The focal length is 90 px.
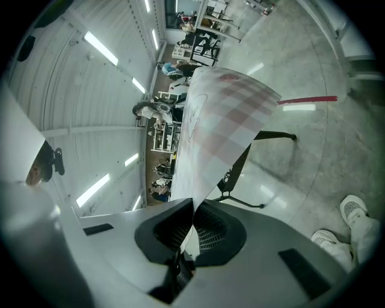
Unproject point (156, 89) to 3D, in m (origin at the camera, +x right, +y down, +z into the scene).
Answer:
(-1.804, -3.279, 3.868)

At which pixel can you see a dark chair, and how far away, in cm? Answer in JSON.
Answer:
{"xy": [237, 170], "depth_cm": 47.0}

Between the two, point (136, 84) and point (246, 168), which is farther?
point (136, 84)

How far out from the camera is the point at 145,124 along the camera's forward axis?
14.667ft

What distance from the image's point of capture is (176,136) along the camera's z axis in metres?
4.412

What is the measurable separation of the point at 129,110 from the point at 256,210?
14.852 ft

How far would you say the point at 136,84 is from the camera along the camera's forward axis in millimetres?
2515

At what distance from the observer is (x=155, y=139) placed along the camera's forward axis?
4324mm

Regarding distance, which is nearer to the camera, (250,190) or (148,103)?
(250,190)

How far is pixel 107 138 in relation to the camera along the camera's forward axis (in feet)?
7.232

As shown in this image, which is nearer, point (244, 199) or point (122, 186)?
point (244, 199)

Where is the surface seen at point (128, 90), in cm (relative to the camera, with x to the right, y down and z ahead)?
(-238.0, -239.2, 260.0)

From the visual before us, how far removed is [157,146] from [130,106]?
226.5cm

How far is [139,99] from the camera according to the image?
354.1cm

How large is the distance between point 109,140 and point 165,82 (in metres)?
3.680

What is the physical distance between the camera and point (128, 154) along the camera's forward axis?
3.584m

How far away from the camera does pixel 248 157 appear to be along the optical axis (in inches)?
31.81

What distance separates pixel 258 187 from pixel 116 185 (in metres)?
4.067

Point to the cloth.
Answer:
(222, 126)
